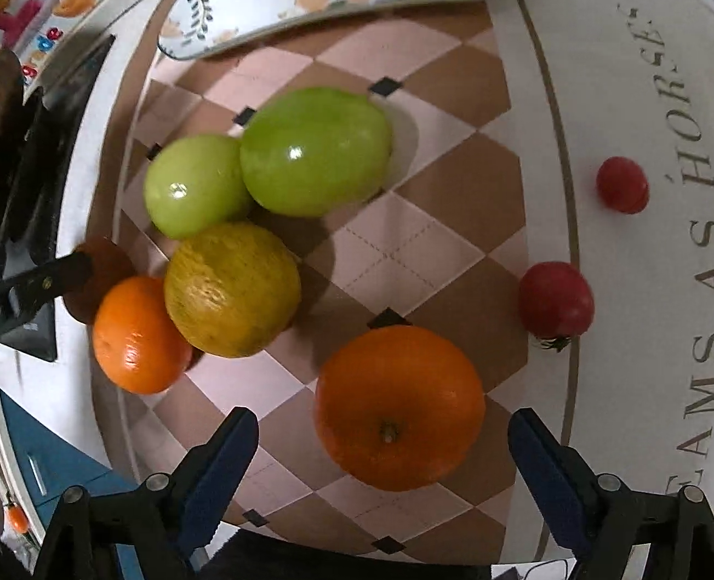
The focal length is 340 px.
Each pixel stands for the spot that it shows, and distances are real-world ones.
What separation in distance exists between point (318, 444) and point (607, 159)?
0.642 feet

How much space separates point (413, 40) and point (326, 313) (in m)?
0.16

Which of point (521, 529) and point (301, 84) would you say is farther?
point (301, 84)

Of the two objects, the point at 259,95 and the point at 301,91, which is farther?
the point at 259,95

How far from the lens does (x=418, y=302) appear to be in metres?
0.15

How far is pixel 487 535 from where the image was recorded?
0.13m

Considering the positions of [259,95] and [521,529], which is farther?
[259,95]

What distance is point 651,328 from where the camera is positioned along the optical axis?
113mm

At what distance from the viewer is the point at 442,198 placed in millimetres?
144

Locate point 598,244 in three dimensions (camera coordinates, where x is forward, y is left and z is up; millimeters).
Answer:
(123, -107, 23)

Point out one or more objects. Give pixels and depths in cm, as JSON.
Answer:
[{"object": "yellow-green citrus", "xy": [231, 296], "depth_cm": 11.3}, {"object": "large orange", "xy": [400, 408], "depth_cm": 10.3}, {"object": "small orange", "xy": [137, 336], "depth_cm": 13.9}]

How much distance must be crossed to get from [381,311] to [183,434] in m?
0.15

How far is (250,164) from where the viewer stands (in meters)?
0.12

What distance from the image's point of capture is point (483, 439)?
135 millimetres

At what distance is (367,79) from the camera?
156mm

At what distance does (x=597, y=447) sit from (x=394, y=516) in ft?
0.36

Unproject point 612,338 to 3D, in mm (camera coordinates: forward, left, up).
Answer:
(120, -115, -20)

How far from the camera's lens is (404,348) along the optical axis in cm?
10.9
